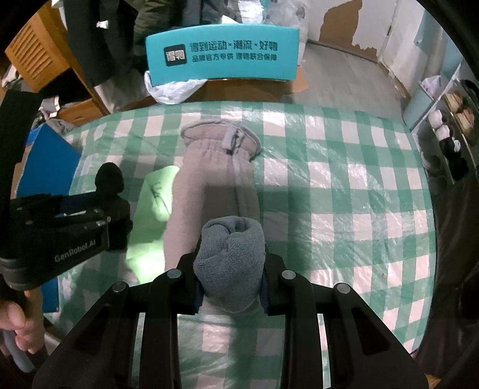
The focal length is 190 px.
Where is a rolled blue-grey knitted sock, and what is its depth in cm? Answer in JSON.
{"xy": [230, 257], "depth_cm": 8.0}
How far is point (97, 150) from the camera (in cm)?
24.3
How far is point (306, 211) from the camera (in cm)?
21.2
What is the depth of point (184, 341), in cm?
15.8
